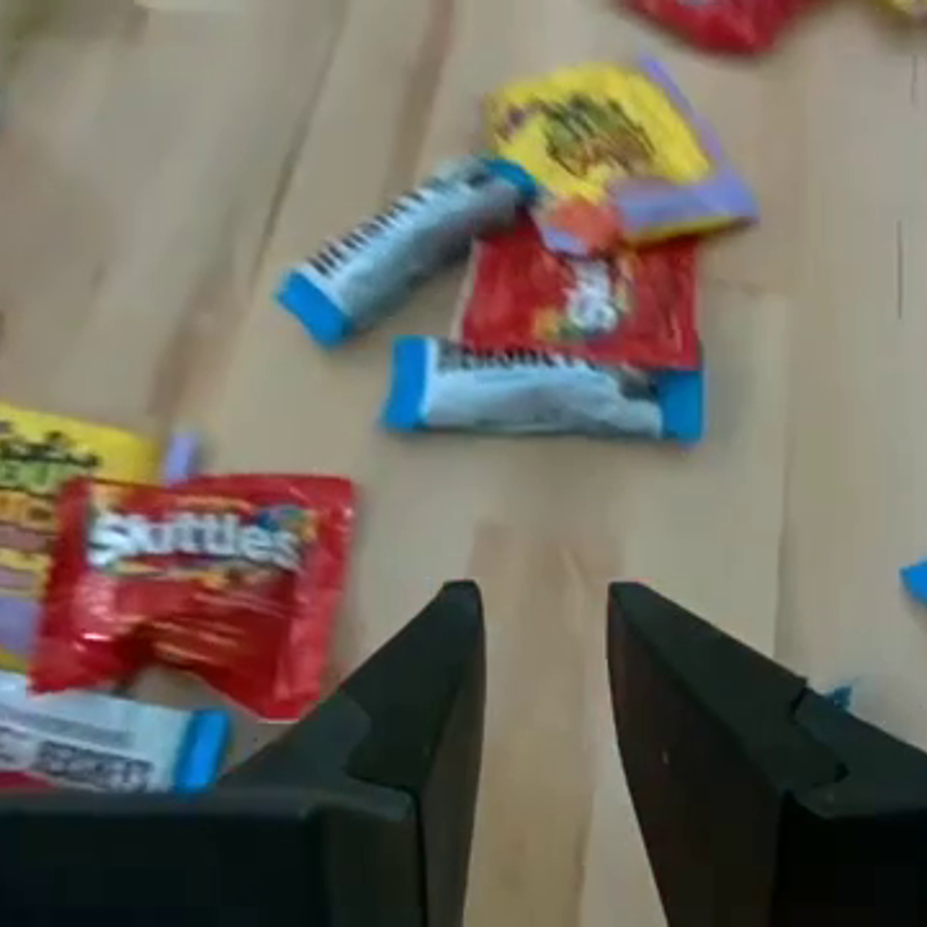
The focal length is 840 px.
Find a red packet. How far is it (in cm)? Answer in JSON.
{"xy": [603, 310], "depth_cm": 25.1}
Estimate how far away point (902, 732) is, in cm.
21.7
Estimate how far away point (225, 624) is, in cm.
22.1
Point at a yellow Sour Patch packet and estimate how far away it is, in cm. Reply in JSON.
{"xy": [598, 124], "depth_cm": 28.6}
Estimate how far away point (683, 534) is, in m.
0.24
